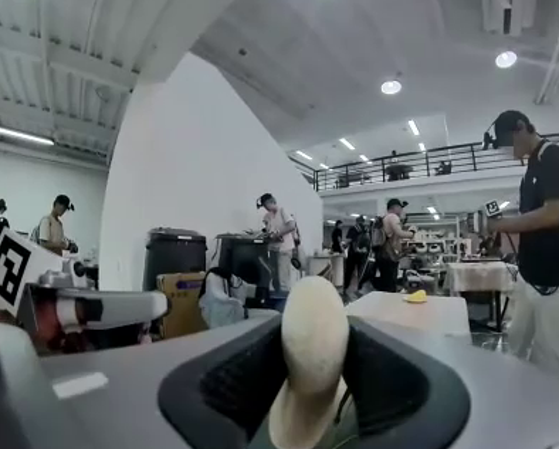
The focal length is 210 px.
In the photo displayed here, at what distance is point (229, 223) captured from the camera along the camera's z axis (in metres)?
2.979

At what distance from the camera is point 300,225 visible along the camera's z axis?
13.770 ft

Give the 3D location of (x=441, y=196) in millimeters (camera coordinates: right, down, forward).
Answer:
(4228, -708, 4610)

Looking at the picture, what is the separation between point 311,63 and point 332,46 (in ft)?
2.666

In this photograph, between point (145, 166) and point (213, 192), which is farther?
point (213, 192)

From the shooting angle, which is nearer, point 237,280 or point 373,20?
point 237,280

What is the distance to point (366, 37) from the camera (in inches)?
145.79

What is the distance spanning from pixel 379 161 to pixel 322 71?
124.19 inches

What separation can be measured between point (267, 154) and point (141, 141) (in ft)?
7.623

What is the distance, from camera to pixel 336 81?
5308 mm

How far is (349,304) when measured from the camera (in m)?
1.117

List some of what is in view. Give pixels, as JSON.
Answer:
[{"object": "soap", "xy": [310, 351]}]

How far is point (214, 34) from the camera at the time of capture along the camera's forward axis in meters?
4.376

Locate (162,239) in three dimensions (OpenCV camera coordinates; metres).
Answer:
(-1.067, 0.139, 1.893)

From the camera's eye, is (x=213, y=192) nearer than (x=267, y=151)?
Yes

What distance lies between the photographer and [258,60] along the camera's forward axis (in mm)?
5102

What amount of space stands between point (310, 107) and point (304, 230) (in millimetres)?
4752

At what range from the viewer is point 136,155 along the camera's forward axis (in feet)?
5.416
